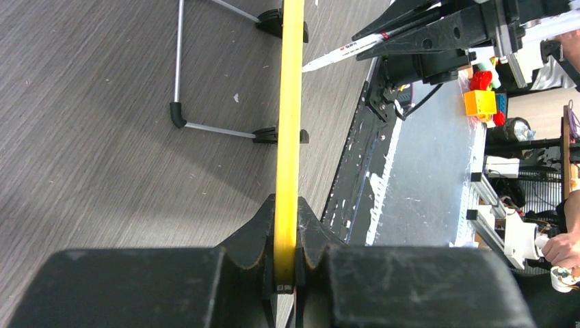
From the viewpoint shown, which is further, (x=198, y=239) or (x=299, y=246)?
(x=198, y=239)

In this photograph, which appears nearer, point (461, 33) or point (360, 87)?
point (461, 33)

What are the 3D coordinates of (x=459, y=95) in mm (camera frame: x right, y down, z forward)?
(474, -197, 816)

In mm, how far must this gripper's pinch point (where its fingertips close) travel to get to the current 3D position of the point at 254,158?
211

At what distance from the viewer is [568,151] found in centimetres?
230.6

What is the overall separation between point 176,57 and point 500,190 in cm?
421.3

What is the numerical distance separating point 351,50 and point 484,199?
0.83m

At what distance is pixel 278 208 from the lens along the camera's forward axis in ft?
0.31

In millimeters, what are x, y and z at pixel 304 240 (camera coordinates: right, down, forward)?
(4, 22, 88)

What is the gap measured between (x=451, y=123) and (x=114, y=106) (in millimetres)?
767

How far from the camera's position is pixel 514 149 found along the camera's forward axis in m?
2.95

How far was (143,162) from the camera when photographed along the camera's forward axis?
27.4 centimetres

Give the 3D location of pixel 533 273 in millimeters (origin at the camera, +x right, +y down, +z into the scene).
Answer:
(830, 366, 994)

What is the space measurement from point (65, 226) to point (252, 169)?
7.28 inches

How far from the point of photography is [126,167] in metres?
0.26

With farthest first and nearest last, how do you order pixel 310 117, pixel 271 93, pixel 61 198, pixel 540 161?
pixel 540 161 → pixel 310 117 → pixel 271 93 → pixel 61 198

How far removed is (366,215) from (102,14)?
0.43m

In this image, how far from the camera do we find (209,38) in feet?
1.07

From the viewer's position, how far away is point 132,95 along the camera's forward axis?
27.1 centimetres

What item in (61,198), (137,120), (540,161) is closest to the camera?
(61,198)

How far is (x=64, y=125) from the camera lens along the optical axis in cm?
23.7

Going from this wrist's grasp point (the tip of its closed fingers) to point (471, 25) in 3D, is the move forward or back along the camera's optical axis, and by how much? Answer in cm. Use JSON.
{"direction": "forward", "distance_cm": 3.9}

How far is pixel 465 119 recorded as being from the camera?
0.83m

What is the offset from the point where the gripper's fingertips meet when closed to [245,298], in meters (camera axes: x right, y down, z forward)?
(-0.005, 0.004, -0.102)

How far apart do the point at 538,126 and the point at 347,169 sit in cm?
405.4

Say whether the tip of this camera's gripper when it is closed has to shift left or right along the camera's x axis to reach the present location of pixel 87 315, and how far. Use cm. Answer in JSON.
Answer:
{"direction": "left", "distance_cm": 1.8}

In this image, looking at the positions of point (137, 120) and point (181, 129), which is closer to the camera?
point (137, 120)
